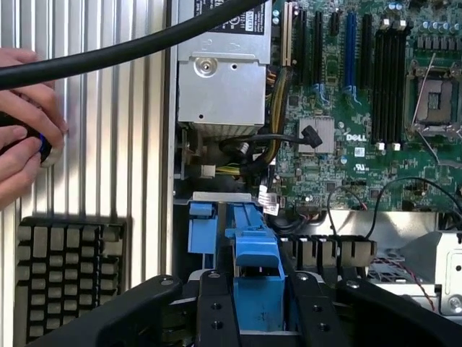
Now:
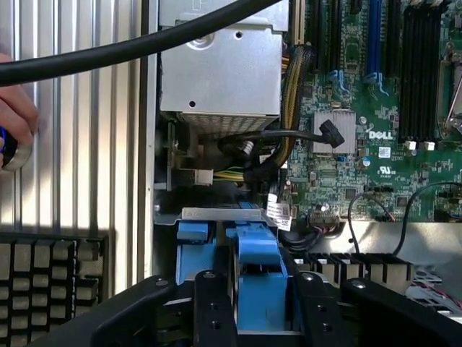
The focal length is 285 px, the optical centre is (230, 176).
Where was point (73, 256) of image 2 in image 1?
[98, 238]
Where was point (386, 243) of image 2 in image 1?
[361, 228]
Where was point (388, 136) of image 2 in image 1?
[363, 139]
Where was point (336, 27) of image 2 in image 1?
[318, 47]
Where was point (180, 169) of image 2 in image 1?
[189, 164]
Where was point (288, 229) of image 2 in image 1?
[276, 214]
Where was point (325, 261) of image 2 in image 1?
[305, 239]
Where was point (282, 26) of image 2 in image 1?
[266, 60]
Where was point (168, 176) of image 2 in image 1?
[182, 169]
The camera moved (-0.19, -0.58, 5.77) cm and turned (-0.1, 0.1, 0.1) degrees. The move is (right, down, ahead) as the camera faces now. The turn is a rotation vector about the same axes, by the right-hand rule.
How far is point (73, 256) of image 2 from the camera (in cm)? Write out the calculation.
Same point in image 1: (98, 238)
Lens distortion: small
Without the rotation = (98, 238) rotated by (0.1, -0.1, -0.1) degrees = (98, 238)
Parallax in x = 98 - 73 = 25 px
Pixels from centre = 98 - 230 = -132 px
Depth = (focal length * move right - pixels from centre * move ahead) / parallax = (285 * (-0.19) - (-132) * 5.77) / 25 = (-54.15 - (-761.64)) / 25 = 707.49 / 25 = 28.3 cm
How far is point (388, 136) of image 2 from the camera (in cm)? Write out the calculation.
Same point in image 1: (363, 139)
Lens distortion: small
Without the rotation = (363, 139) rotated by (0.1, -0.1, -0.1) degrees = (362, 138)
Parallax in x = 362 - 388 = -26 px
Pixels from centre = 362 - 230 = 132 px
Depth = (focal length * move right - pixels from centre * move ahead) / parallax = (285 * (-0.19) - 132 * 5.77) / (-26) = (-54.15 - 761.64) / (-26) = -815.79 / (-26) = 31.4 cm
